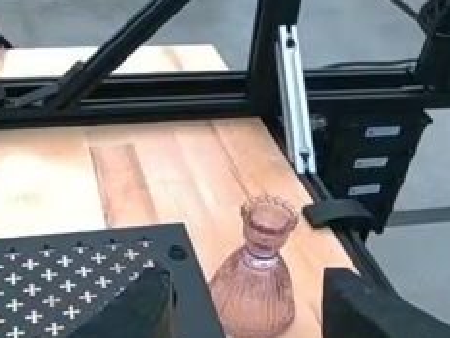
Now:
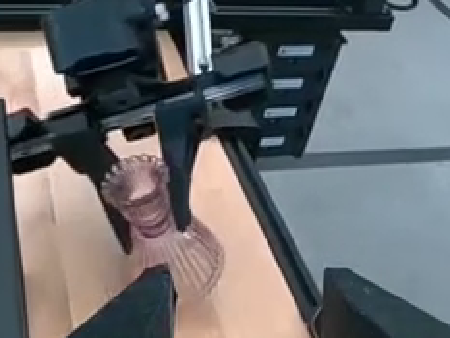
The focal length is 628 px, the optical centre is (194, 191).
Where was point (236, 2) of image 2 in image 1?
[321, 86]
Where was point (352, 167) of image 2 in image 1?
[401, 226]
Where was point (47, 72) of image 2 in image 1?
[153, 164]
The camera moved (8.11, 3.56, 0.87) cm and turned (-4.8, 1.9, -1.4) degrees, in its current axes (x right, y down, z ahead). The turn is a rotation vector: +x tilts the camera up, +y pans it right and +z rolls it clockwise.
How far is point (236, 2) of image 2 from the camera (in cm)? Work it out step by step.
Same point in image 1: (321, 86)
Lens distortion: small
Corrected for the turn = (321, 86) rotated by (4.8, -1.9, 1.4) degrees = (305, 35)
Parallax in x = 305 - 236 = 69 px
Pixels from centre = 305 - 194 = 111 px
Depth = (focal length · move right - pixels from centre · move ahead) / parallax = (628 · 8.11 - 111 · 0.87) / 69 = (5093.08 - 96.57) / 69 = 4996.51 / 69 = 72.4 cm
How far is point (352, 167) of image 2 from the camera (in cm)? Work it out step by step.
Same point in image 1: (401, 226)
Lens distortion: small
Corrected for the turn = (401, 226) rotated by (4.8, -1.9, 1.4) degrees = (378, 178)
Parallax in x = 378 - 352 = 26 px
Pixels from centre = 378 - 194 = 184 px
Depth = (focal length · move right - pixels from centre · move ahead) / parallax = (628 · 8.11 - 184 · 0.87) / 26 = (5093.08 - 160.08) / 26 = 4933 / 26 = 189.7 cm
